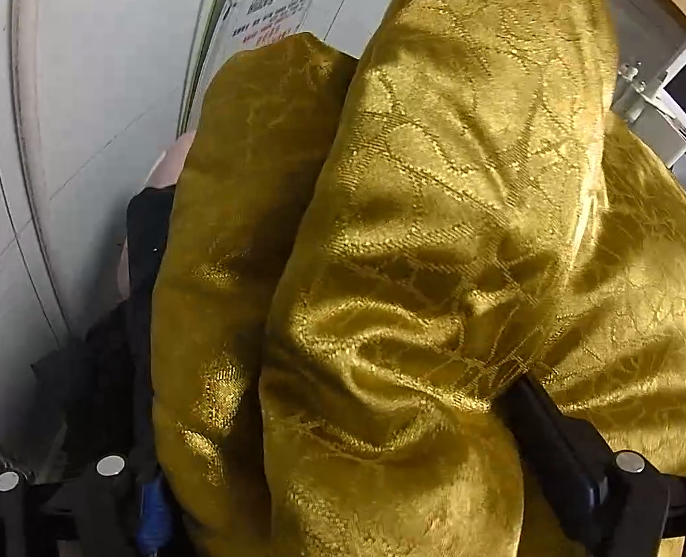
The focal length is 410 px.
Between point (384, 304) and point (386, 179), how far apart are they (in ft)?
0.08

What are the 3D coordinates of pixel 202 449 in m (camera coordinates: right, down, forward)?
(-0.030, 0.036, 0.080)

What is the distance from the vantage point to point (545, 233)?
89 millimetres

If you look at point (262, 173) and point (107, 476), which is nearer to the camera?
point (107, 476)

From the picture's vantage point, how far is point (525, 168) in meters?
0.09

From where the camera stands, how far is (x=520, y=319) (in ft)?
0.30

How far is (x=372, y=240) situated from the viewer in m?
0.08

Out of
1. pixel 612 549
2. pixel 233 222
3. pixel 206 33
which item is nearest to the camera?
pixel 612 549

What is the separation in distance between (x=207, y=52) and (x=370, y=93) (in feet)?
2.36

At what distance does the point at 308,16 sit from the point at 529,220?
3.773 ft

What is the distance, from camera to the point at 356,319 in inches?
3.04

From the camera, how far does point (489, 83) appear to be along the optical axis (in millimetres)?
82

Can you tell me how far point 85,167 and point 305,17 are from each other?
777 mm

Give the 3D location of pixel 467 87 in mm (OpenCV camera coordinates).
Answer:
(27, -42, 81)

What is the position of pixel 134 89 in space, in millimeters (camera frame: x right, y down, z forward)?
(-320, -281, 519)

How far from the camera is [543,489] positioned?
7.8 cm

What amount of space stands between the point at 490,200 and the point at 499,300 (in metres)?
0.02

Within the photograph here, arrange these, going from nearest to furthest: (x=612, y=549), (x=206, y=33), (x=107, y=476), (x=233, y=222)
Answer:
(x=612, y=549)
(x=107, y=476)
(x=233, y=222)
(x=206, y=33)

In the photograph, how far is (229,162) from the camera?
101mm

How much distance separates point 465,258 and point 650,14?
4.195 ft

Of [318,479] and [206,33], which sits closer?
[318,479]

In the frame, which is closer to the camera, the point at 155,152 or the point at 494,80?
the point at 494,80

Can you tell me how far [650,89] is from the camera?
65.4 centimetres
